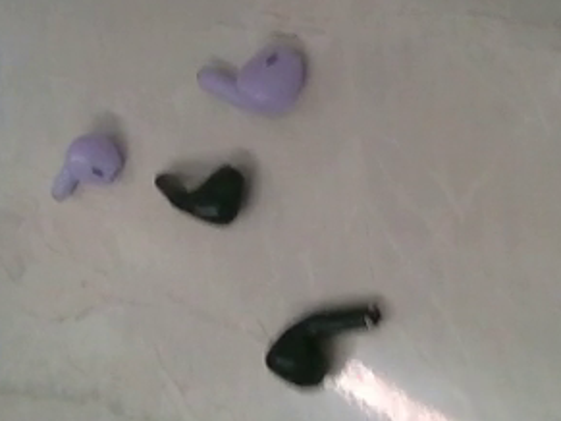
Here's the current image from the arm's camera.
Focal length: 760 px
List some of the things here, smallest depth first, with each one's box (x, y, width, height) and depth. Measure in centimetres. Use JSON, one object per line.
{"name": "purple earbud", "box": [199, 44, 108, 72], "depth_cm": 18.6}
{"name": "black earbud", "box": [266, 301, 116, 87], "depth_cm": 18.8}
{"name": "black earbud", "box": [154, 164, 93, 62], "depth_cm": 19.8}
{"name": "purple earbud", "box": [52, 133, 71, 68], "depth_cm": 22.7}

